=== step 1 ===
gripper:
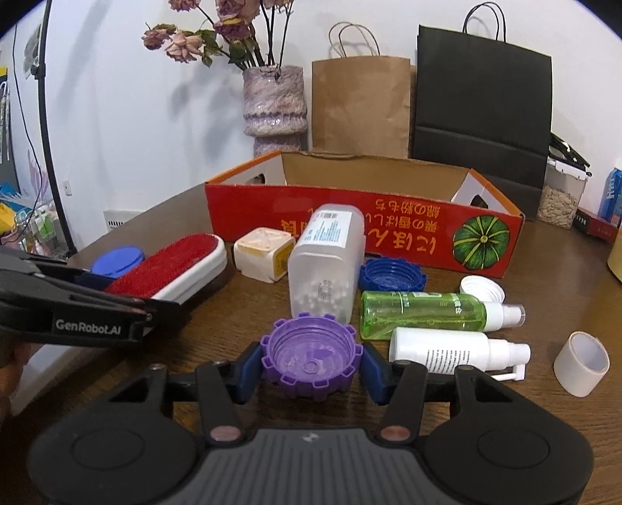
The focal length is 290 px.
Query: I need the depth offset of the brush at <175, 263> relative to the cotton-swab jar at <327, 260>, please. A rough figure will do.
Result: 3 cm
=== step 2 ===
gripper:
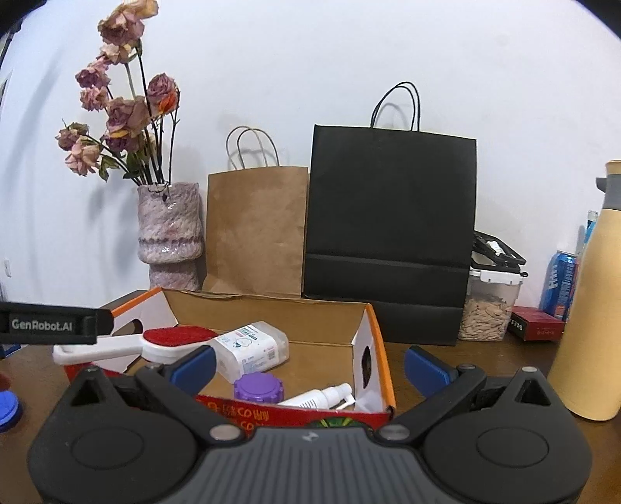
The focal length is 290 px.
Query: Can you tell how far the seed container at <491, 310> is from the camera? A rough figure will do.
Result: 41 cm
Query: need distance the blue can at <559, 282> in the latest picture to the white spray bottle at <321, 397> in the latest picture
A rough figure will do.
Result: 52 cm
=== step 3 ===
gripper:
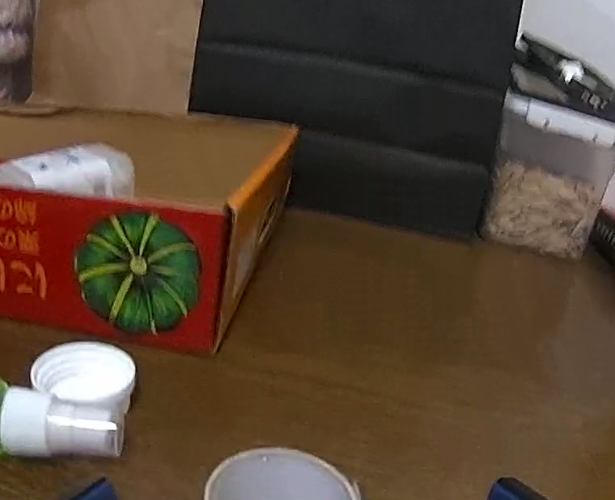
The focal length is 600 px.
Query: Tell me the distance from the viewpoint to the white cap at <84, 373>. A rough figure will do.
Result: 21 cm
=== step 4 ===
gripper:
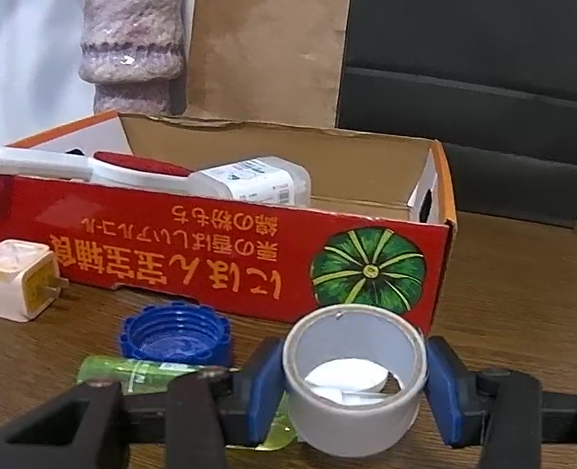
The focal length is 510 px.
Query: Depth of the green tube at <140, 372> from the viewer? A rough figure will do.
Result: 19 cm
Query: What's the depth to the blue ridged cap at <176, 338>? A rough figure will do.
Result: 24 cm
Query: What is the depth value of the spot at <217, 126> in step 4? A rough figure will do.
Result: 49 cm
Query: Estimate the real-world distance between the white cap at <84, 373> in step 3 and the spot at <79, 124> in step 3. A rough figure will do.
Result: 31 cm
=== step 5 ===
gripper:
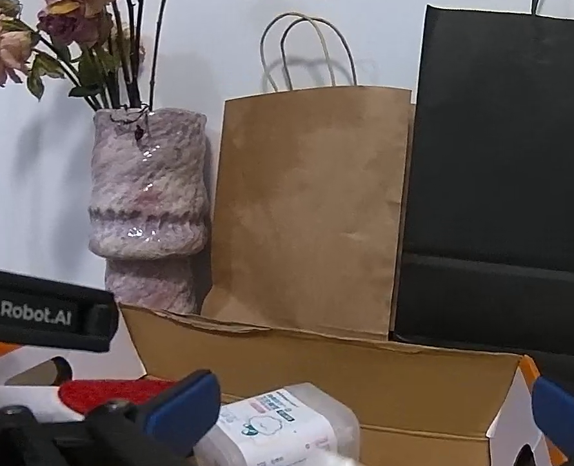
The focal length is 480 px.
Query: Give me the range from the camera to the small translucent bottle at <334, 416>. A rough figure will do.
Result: 26 cm
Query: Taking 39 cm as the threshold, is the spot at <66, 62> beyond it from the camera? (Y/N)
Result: Y
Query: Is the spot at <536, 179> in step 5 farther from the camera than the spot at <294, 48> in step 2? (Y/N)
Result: N
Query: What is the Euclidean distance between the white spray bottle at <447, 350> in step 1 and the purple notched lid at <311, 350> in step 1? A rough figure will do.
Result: 8 cm
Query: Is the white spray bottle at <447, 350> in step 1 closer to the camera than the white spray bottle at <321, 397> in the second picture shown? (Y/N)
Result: Y
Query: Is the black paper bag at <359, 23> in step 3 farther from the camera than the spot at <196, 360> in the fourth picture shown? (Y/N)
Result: Y
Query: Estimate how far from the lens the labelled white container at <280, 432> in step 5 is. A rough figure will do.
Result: 24 cm
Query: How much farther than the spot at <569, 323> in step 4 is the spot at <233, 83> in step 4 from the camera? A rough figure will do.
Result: 28 cm
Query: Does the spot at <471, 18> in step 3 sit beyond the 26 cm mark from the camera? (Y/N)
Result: Y
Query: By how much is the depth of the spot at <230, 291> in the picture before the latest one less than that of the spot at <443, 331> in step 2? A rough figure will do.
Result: 13 cm
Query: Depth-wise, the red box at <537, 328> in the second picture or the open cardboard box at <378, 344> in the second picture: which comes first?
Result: The open cardboard box
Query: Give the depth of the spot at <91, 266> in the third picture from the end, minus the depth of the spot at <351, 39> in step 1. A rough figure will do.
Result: -19 cm
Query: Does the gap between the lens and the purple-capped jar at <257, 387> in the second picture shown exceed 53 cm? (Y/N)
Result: N
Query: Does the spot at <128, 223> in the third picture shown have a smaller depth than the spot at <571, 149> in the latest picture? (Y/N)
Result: Y
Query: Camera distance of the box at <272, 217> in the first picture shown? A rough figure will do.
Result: 28 cm
